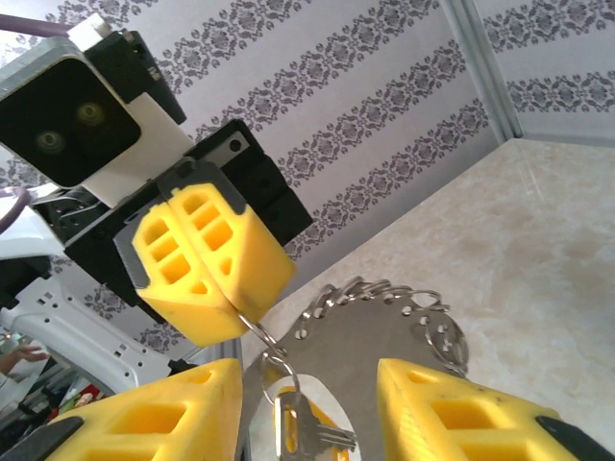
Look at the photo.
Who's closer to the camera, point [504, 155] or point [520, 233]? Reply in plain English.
Closer: point [520, 233]
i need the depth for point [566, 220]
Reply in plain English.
That's 52.2 cm.
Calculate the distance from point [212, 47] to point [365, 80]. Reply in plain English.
My estimate is 29.5 cm.
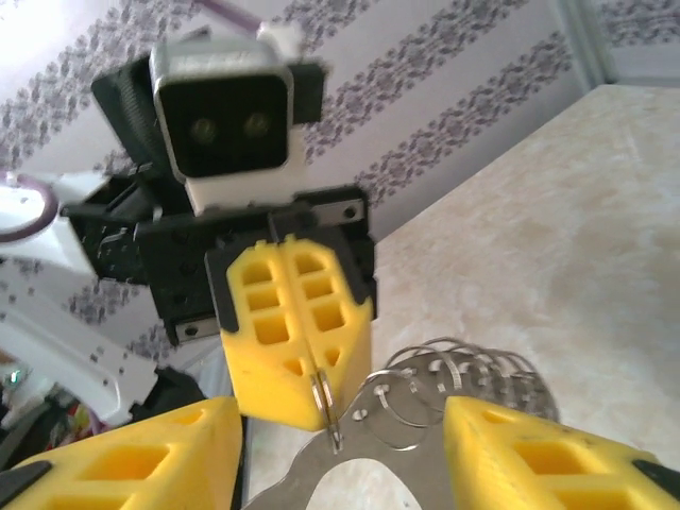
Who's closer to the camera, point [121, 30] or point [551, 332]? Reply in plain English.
Closer: point [551, 332]
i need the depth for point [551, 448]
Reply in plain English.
That's 7.1 cm.
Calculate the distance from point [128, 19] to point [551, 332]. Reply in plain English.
My estimate is 66.5 cm.
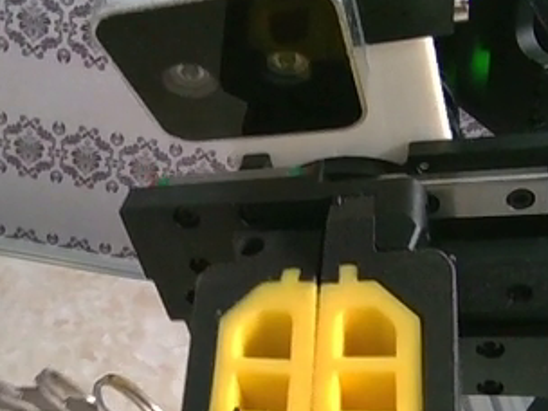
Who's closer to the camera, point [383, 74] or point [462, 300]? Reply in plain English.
Closer: point [383, 74]
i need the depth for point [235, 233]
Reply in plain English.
That's 16.4 cm.
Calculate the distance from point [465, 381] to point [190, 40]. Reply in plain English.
My estimate is 11.3 cm.
